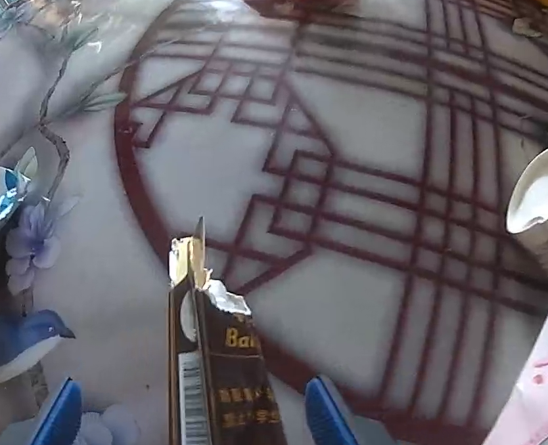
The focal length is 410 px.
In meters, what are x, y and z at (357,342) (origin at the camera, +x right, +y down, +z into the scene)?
(0.035, 0.047, 0.156)

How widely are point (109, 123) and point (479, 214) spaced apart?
209mm

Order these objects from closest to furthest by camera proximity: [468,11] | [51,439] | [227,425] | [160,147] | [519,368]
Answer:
1. [51,439]
2. [227,425]
3. [519,368]
4. [160,147]
5. [468,11]

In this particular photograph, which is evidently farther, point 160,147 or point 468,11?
point 468,11

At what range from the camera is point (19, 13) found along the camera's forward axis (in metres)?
0.327

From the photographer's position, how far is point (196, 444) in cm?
9.6

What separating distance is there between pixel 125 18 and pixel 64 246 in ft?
0.679

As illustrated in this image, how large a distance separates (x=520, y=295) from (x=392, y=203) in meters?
0.076

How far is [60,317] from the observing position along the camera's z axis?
0.540ft

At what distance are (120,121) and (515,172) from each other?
0.227 metres

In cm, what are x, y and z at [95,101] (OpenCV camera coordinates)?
(-11.0, -8.1, 23.4)

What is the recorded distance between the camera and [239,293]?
0.168 meters

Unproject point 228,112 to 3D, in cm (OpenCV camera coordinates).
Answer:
(-2.4, -6.1, 21.9)

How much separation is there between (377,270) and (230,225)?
6.8 centimetres

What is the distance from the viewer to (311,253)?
0.176m

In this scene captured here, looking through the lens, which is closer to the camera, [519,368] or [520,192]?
[519,368]

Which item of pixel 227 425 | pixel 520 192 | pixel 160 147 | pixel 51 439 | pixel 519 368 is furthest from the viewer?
pixel 160 147

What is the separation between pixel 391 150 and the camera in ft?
0.661

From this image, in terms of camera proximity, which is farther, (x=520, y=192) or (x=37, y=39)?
(x=37, y=39)

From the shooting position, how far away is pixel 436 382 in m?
0.146

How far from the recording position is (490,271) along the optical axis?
168mm

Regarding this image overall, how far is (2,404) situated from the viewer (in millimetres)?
144

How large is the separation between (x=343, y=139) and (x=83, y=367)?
0.550 ft
